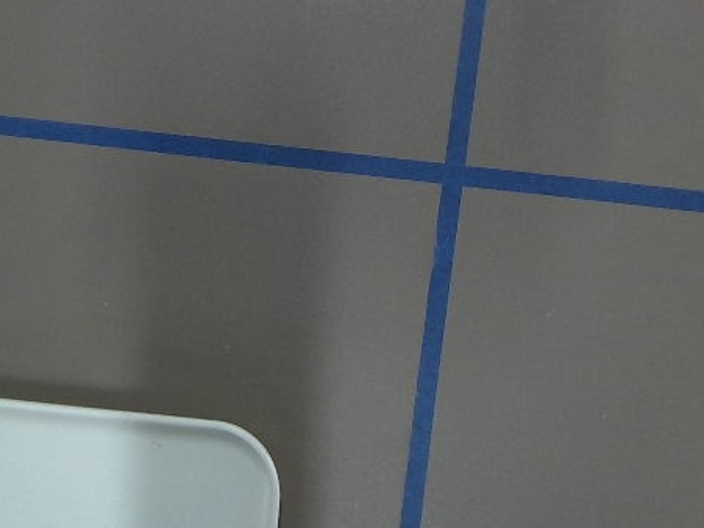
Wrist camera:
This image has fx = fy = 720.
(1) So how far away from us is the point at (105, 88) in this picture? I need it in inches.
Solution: Maybe 14.1 in.
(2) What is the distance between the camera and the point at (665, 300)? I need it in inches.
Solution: About 13.9 in from the camera.
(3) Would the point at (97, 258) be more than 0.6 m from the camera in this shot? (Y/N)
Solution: N
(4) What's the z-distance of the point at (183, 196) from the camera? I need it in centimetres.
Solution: The point at (183, 196) sits about 35.9 cm away.
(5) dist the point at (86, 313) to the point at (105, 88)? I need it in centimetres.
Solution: Best guess: 11.5 cm.
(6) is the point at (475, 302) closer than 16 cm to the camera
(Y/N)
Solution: N
